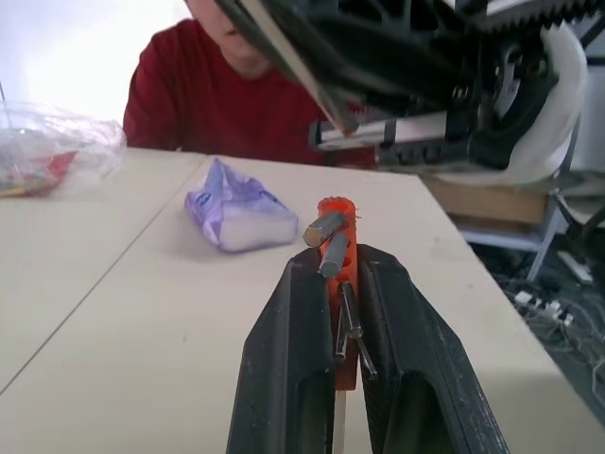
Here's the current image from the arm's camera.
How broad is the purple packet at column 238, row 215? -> 0.099 m
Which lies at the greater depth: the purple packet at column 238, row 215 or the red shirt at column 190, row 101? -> the red shirt
